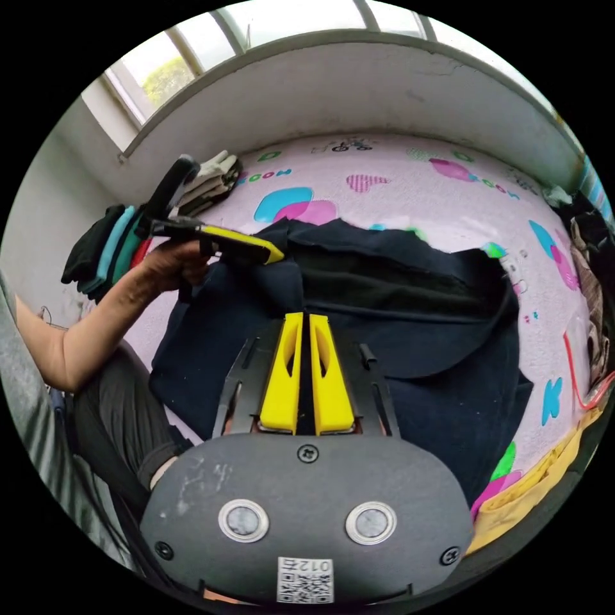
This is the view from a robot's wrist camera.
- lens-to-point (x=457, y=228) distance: 26.7 cm.
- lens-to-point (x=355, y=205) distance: 34.2 cm.
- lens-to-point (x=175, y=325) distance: 30.3 cm.
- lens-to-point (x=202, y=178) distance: 41.2 cm.
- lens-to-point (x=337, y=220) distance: 31.1 cm.
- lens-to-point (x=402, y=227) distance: 29.5 cm.
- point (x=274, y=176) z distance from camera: 47.8 cm.
